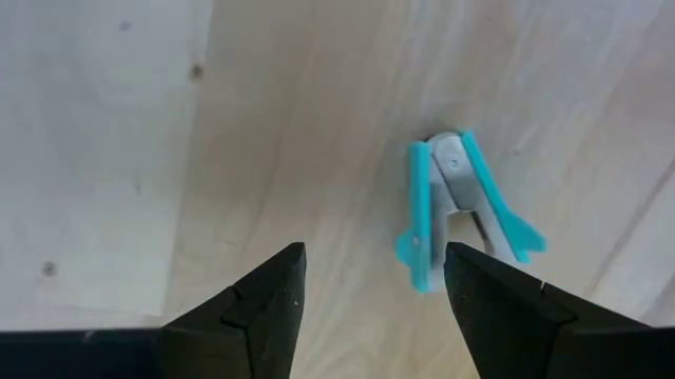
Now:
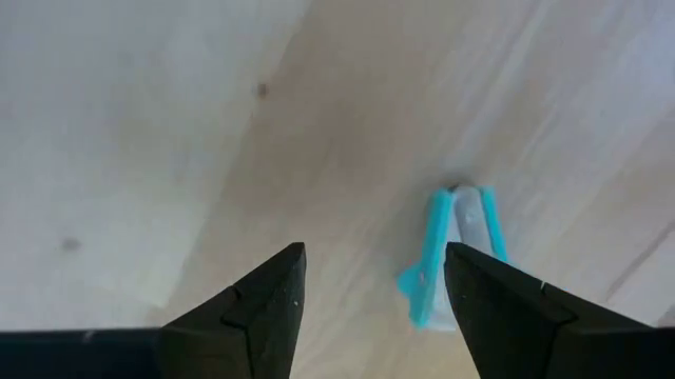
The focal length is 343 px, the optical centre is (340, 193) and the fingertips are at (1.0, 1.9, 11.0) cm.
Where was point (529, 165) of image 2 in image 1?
[510, 97]
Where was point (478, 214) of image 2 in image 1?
[461, 160]
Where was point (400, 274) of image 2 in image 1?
[395, 241]
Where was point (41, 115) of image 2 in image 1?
out of view
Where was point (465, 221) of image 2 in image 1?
[449, 170]
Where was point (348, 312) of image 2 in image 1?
[348, 289]
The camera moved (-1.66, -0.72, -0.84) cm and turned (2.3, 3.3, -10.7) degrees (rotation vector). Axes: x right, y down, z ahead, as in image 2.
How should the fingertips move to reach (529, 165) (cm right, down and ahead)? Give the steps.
Match in image 1: (510, 97)
Lens distortion: small
Without the rotation = (510, 97) rotated by (-2.3, -3.3, 10.7) degrees = (498, 144)
Parallax in x = 498 - 529 = -31 px
Pixels from centre = 498 - 340 = 158 px
Depth = (focal length × move right - pixels from centre × move ahead) / parallax = (343 × (-1.66) - 158 × (-0.84)) / (-31) = (-569.38 - (-132.72)) / (-31) = -436.66 / (-31) = 14.1 cm
Right of the camera = (x - centre x) × depth / focal length = (529 - 340) × 14.1 / 343 = 7.8 cm
Down from the camera = (y - centre y) × depth / focal length = (165 - 193) × 14.1 / 343 = -1.2 cm
Offset = (right, down, depth) - fingertips = (7.8, -1.2, 14.1) - (1.0, 1.9, 11.0) = (6.8, -3.1, 3.1) cm
Between the fingers? no
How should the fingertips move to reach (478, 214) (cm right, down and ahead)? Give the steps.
Match in image 1: (461, 160)
Lens distortion: small
Without the rotation = (461, 160) rotated by (-2.3, -3.3, 10.7) degrees = (442, 195)
Parallax in x = 442 - 478 = -36 px
Pixels from centre = 442 - 340 = 102 px
Depth = (focal length × move right - pixels from centre × move ahead) / parallax = (343 × (-1.66) - 102 × (-0.84)) / (-36) = (-569.38 - (-85.68)) / (-36) = -483.7 / (-36) = 13.4 cm
Right of the camera = (x - centre x) × depth / focal length = (478 - 340) × 13.4 / 343 = 5.4 cm
Down from the camera = (y - centre y) × depth / focal length = (214 - 193) × 13.4 / 343 = 0.8 cm
Offset = (right, down, depth) - fingertips = (5.4, 0.8, 13.4) - (1.0, 1.9, 11.0) = (4.4, -1.1, 2.4) cm
Between the fingers? no
